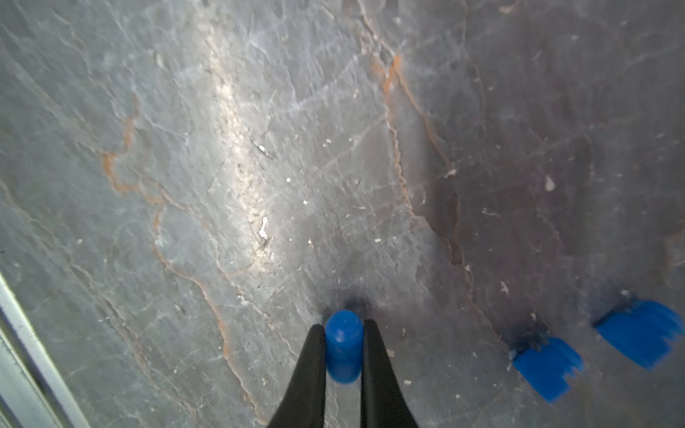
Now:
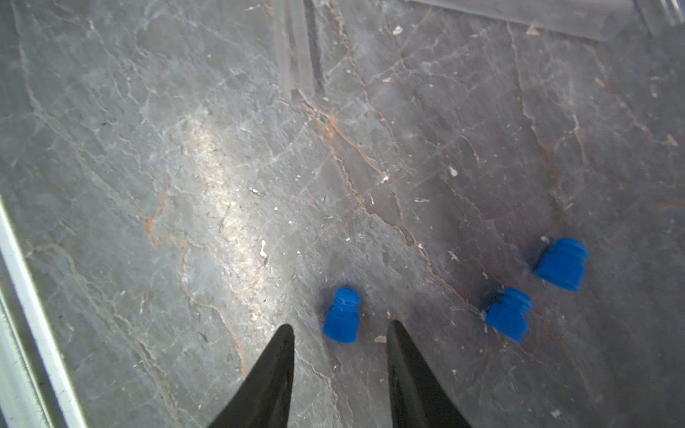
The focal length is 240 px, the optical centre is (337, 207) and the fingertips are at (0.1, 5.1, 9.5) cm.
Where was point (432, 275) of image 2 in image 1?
[469, 303]
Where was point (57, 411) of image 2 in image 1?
[17, 342]
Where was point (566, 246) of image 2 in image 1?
[653, 313]
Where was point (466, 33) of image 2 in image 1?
out of view
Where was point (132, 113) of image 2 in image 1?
out of view
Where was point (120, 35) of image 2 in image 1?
out of view
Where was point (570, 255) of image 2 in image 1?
[654, 325]
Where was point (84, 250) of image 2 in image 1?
[21, 178]
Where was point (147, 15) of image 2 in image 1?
out of view
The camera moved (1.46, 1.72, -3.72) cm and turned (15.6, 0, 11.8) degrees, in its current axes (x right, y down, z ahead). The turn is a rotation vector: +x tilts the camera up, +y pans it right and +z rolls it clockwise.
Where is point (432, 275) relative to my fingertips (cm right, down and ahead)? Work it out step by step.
In image 1: (469, 303)
Lens distortion: small
With the camera's turn undone = (469, 303) rotated by (-15.6, 0, -11.8) degrees = (515, 354)
Parallax in x = 515 - 432 = 83 px
Pixels from centre = 515 - 337 = 178 px
Depth = (focal length * move right - pixels from centre * move ahead) / parallax = (240 * 1.46 - 178 * (-3.72)) / 83 = (350.4 - (-662.16)) / 83 = 1012.56 / 83 = 12.2 cm
Right of the camera ~ 4.8 cm
Down from the camera ~ 3.2 cm
From the fingertips = (right, down, depth) - fingertips = (4.8, 3.2, 12.2) - (0.1, 5.1, 9.5) = (4.7, -1.9, 2.7) cm
Between the fingers? no
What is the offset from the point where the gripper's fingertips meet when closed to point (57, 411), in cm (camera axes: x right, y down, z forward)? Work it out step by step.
In image 1: (17, 342)
Lens distortion: small
With the camera's turn undone = (17, 342) rotated by (-15.6, 0, -11.8) degrees = (-23, 537)
Parallax in y = 537 - 411 = 126 px
Pixels from centre = 537 - 207 = 330 px
Depth = (focal length * move down - pixels from centre * move ahead) / parallax = (240 * 1.72 - 330 * (-3.72)) / 126 = (412.8 - (-1227.6)) / 126 = 1640.4 / 126 = 13.0 cm
Right of the camera ~ -15.2 cm
Down from the camera ~ 10.3 cm
From the fingertips = (right, down, depth) - fingertips = (-15.2, 10.3, 13.0) - (0.1, 5.1, 9.5) = (-15.3, 5.2, 3.5) cm
Between the fingers? no
